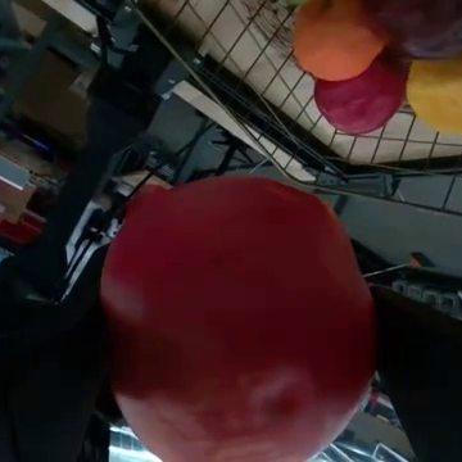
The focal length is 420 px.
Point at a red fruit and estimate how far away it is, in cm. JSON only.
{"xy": [236, 300], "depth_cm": 8.2}
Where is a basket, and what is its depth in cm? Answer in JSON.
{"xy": [419, 167], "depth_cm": 56.0}
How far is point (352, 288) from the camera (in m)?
0.088
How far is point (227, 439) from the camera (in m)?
0.082
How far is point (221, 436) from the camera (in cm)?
8.3
